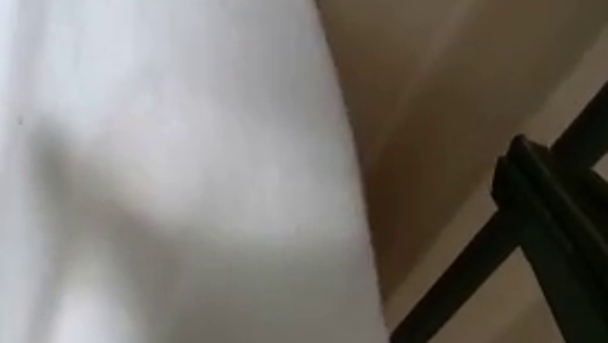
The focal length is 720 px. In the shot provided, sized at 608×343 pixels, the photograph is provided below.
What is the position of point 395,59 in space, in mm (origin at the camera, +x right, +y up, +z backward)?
(77, 98, -655)

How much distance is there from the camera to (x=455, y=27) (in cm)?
60.8

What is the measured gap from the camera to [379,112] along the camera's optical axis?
2.268 feet

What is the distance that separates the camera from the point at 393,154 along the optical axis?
2.304 feet

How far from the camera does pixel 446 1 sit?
603 mm

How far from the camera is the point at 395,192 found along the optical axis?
722 millimetres

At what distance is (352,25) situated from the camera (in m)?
0.66

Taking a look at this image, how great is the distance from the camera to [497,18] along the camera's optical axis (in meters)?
0.59

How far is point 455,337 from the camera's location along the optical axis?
0.77 m

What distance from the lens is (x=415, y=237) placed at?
2.392 ft
